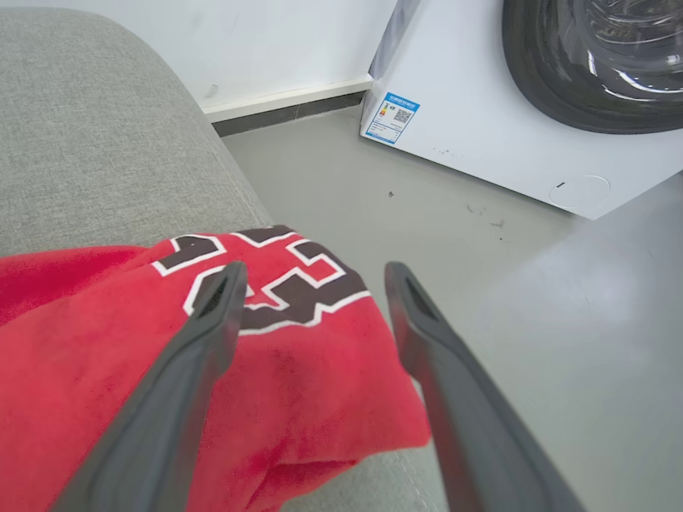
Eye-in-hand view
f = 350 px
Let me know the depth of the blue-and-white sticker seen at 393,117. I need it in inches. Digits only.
33.6

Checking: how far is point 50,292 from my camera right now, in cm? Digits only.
12.5

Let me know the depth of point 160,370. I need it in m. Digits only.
0.068

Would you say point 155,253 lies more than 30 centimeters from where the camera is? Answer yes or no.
no

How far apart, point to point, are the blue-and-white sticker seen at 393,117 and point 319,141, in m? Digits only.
0.190

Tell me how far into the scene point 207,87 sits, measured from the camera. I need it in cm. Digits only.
56.5

